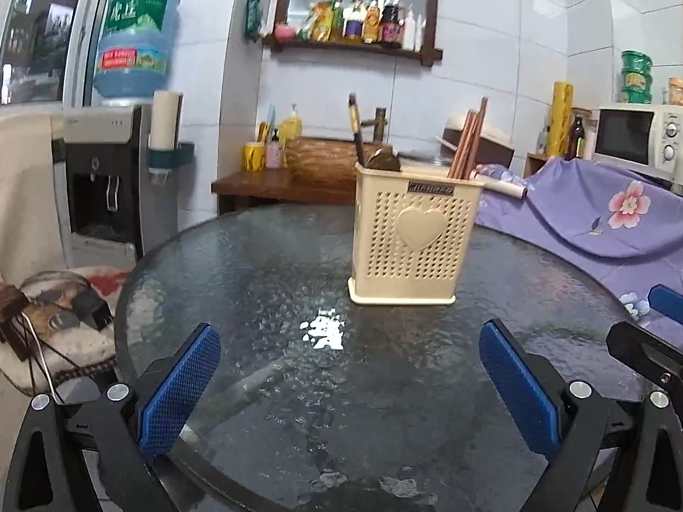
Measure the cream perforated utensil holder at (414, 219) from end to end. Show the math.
True span: about 13.4 cm
Edge pixels: (354, 233), (468, 242)
Apparent span = sqrt((468 - 354)^2 + (242 - 233)^2) = 114 px
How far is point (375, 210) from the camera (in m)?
0.342
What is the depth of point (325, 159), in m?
0.996
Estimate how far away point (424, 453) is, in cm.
18.4
